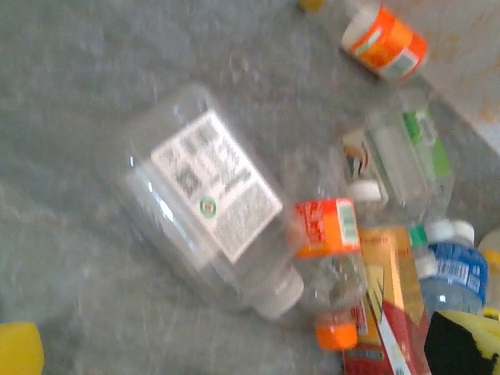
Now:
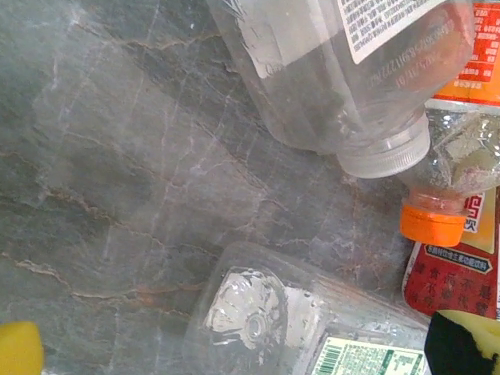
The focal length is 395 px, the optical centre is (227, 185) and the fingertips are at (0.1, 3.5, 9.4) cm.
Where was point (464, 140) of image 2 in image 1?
[327, 276]
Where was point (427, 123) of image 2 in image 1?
[296, 273]
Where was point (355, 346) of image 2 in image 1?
out of view
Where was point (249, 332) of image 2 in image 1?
out of view
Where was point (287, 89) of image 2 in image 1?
[206, 280]
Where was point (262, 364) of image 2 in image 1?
out of view
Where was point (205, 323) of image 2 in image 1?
out of view
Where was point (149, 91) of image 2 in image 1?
[131, 299]
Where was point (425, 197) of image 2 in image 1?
[325, 316]
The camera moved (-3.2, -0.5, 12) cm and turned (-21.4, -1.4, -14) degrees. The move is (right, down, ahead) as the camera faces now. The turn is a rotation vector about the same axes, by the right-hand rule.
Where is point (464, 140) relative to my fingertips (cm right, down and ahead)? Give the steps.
Match in image 1: (327, 276)
Lens distortion: small
Without the rotation = (327, 276) rotated by (21.4, 1.4, 14) degrees = (328, 150)
Shift in x = 328 − 464 = -136 px
Pixels from centre = 328 − 227 = 101 px
Depth = (focal length × move right − pixels from centre × move ahead) / shift = (395 × (-3.2) − 101 × 12) / (-136) = (-1264 − 1212) / (-136) = -2476 / (-136) = 18.2 cm
Right of the camera ≈ 11.1 cm
Down from the camera ≈ -2.1 cm
Offset = (right, down, depth) − fingertips = (11.1, -2.1, 18.2) − (0.1, 3.5, 9.4) = (11.0, -5.6, 8.8) cm
Between the fingers? no
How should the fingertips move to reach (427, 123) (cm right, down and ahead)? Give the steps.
Match in image 1: (296, 273)
Lens distortion: small
Without the rotation = (296, 273) rotated by (21.4, 1.4, 14) degrees = (299, 140)
Shift in x = 299 − 427 = -128 px
Pixels from centre = 299 − 227 = 72 px
Depth = (focal length × move right − pixels from centre × move ahead) / shift = (395 × (-3.2) − 72 × 12) / (-128) = (-1264 − 864) / (-128) = -2128 / (-128) = 16.6 cm
Right of the camera = (x − centre x) × depth / focal length = (427 − 227) × 16.6 / 395 = 8.4 cm
Down from the camera = (y − centre y) × depth / focal length = (123 − 185) × 16.6 / 395 = -2.6 cm
Offset = (right, down, depth) − fingertips = (8.4, -2.6, 16.6) − (0.1, 3.5, 9.4) = (8.3, -6.1, 7.2) cm
Between the fingers? no
